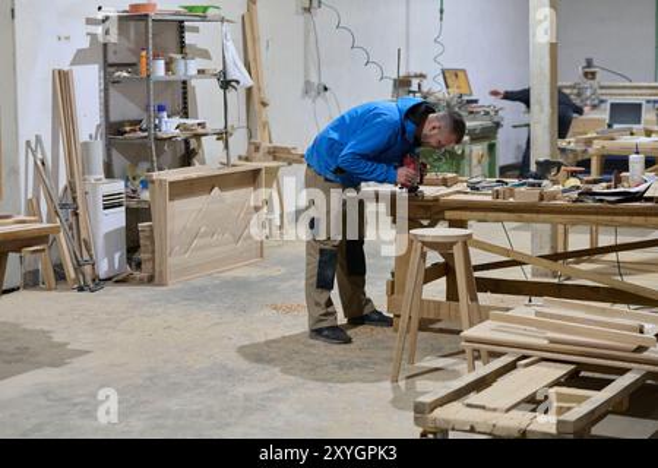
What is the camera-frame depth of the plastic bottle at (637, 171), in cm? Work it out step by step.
Edge pixels: (636, 153), (636, 185)
Actual size across the view ~ 17.2 cm
Apparent size = 185 - 153 = 32 px
Focal length ~ 1170 px
Depth = focal length * actual size / apparent size = 1170 * 17.2 / 32 = 628.9 cm
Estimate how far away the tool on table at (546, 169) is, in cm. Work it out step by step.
Edge pixels: (531, 171), (560, 171)
Actual size across the view ~ 15.6 cm
Apparent size = 560 - 531 = 29 px
Depth = focal length * actual size / apparent size = 1170 * 15.6 / 29 = 629.4 cm
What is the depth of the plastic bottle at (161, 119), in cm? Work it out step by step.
Edge pixels: (161, 103), (162, 131)
Actual size across the view ~ 19.5 cm
Apparent size = sqrt((162 - 161)**2 + (131 - 103)**2) = 28 px
Depth = focal length * actual size / apparent size = 1170 * 19.5 / 28 = 814.8 cm
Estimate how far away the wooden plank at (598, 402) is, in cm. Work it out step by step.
Edge pixels: (558, 434), (648, 375)
Actual size across the view ~ 36.1 cm
Apparent size = sqrt((648 - 558)**2 + (434 - 375)**2) = 108 px
Depth = focal length * actual size / apparent size = 1170 * 36.1 / 108 = 391.1 cm
